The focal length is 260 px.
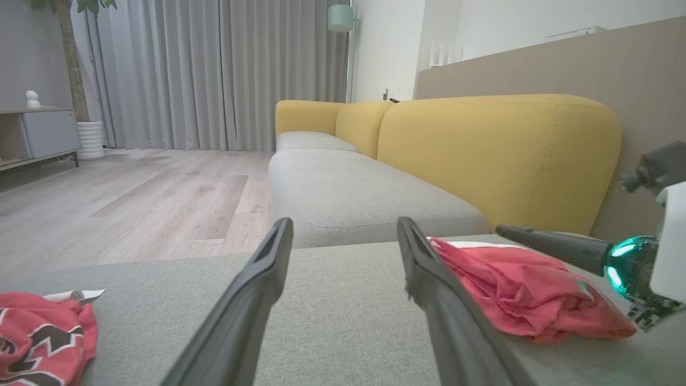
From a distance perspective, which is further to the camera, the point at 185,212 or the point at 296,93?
the point at 296,93

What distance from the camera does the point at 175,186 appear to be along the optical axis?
6.098ft

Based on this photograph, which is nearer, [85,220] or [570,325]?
[570,325]

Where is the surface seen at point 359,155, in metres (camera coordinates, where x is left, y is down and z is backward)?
(-0.097, -0.281, -1.486)

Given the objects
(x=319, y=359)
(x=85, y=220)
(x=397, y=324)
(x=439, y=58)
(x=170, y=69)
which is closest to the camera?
(x=319, y=359)

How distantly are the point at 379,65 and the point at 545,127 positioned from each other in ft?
6.821

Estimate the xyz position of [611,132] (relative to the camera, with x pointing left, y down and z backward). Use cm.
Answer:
(-72.4, -19.6, -67.1)

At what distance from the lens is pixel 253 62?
317.6cm

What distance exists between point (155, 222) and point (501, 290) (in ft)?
5.023

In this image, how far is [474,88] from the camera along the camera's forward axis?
4.265 feet

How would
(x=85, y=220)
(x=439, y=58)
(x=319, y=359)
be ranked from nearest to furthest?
1. (x=319, y=359)
2. (x=85, y=220)
3. (x=439, y=58)

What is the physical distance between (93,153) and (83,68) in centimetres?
108.2

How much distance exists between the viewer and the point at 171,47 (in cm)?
292.6

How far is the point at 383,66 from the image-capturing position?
234.4 cm

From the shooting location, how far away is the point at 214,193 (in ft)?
5.776

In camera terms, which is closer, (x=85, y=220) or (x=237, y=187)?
(x=85, y=220)

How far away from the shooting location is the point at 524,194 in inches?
27.92

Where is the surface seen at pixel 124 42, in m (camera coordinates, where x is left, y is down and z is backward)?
(2.440, -1.817, -2.797)

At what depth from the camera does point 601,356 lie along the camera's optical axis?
0.238 m

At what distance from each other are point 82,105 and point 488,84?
3363 mm

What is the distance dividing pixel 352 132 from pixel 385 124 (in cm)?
57.6

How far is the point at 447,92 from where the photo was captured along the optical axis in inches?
59.49

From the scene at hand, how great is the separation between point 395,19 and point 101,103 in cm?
333.4
